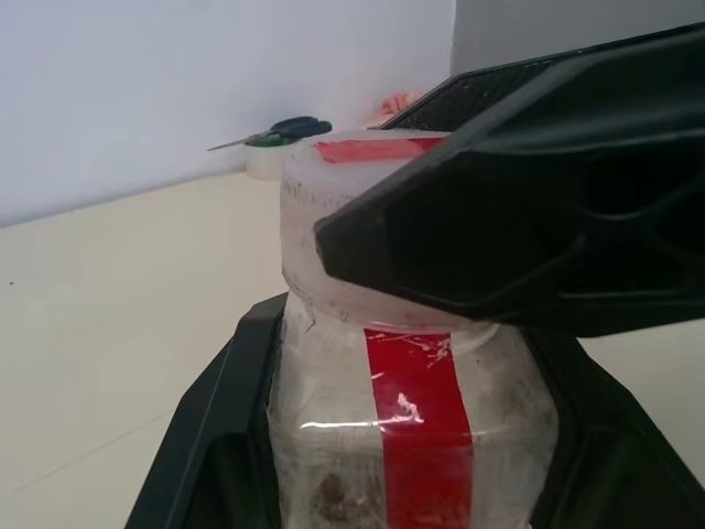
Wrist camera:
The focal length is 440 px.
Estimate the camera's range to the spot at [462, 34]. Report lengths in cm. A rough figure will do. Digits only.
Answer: 76
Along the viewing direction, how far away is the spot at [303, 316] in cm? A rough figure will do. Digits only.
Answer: 7
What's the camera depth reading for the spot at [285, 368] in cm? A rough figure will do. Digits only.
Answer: 7
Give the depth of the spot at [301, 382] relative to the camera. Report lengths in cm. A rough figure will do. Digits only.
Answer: 7
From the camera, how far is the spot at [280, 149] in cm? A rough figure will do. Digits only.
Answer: 57
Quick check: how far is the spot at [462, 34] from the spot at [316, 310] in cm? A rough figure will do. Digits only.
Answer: 84
